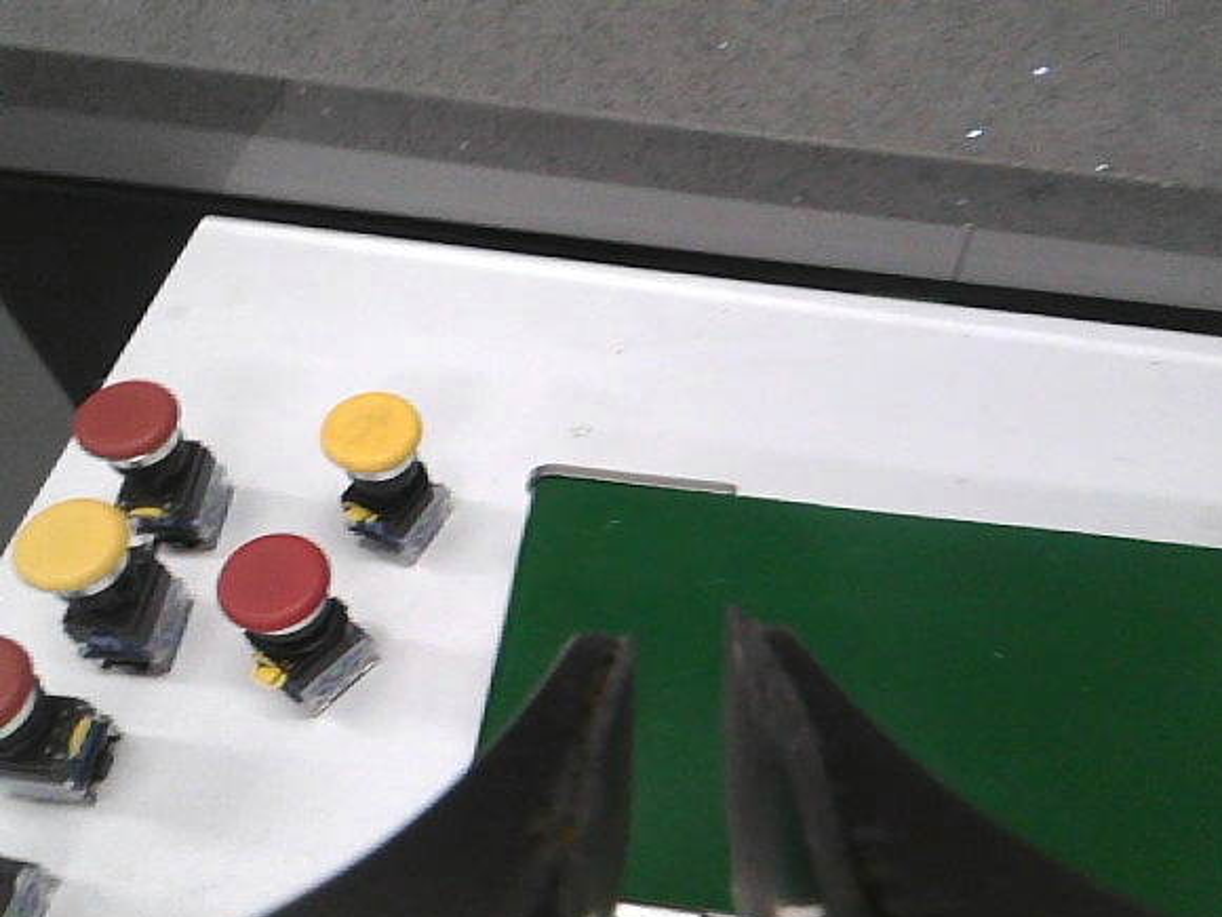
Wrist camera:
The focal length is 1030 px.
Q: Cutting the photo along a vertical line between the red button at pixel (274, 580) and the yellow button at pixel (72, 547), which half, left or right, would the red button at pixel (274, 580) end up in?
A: right
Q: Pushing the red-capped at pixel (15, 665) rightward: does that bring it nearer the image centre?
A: yes
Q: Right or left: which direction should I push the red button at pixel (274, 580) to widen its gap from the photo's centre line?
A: left
